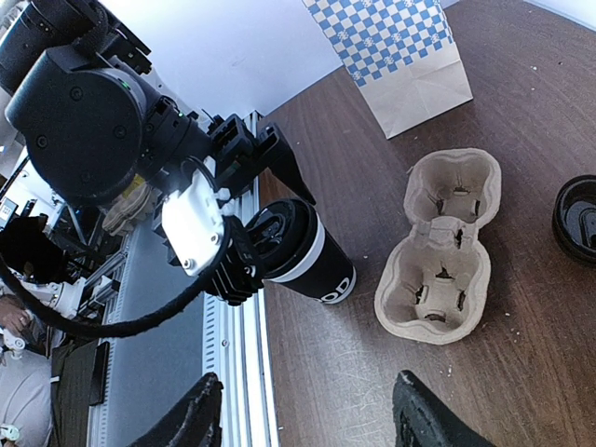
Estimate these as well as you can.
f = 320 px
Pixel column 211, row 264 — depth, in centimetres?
17.1
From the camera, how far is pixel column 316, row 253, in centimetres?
29.4
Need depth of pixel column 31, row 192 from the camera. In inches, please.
104.2
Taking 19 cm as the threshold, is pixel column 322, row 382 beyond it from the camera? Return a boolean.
true
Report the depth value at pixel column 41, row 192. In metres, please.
2.777
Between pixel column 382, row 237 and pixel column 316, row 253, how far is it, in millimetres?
121
